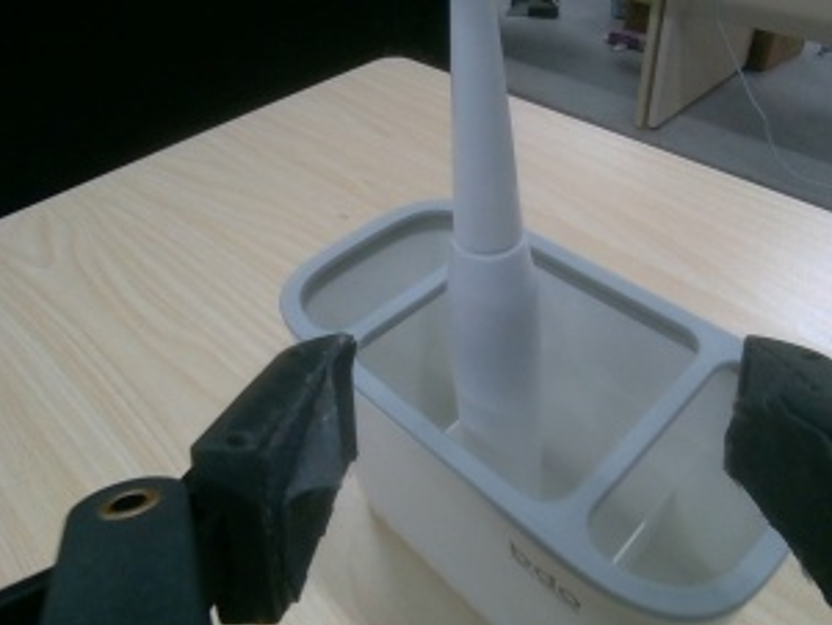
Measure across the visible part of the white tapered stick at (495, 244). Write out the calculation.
True span ≈ 1.6 cm
Endpoints: (454, 244), (529, 244)
Span in the image = 529 - 454 = 75 px
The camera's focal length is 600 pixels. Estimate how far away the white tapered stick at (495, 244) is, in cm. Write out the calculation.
Depth = focal length * true span / span in the image = 600 * 1.6 / 75 = 12.8 cm
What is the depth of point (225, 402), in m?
0.29
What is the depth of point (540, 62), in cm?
223.7
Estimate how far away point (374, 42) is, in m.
0.75
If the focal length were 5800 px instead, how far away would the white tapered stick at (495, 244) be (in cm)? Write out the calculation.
Depth = focal length * true span / span in the image = 5800 * 1.6 / 75 = 123.7 cm
